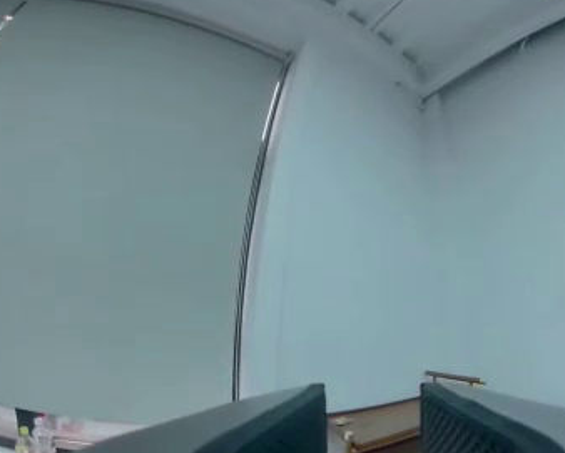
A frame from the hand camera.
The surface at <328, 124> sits 1.29 m from the camera.
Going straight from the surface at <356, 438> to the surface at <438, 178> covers 1.54 m.
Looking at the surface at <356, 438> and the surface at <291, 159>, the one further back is the surface at <291, 159>.
